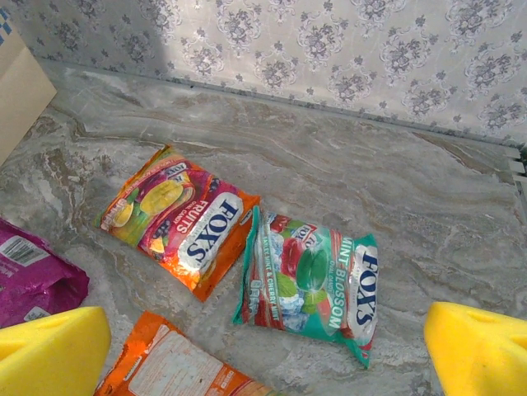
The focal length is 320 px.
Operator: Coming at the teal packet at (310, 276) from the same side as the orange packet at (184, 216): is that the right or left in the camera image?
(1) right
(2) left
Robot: (2) left
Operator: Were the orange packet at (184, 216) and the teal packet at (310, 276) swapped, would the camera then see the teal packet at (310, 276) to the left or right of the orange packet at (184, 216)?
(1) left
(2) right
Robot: (1) left
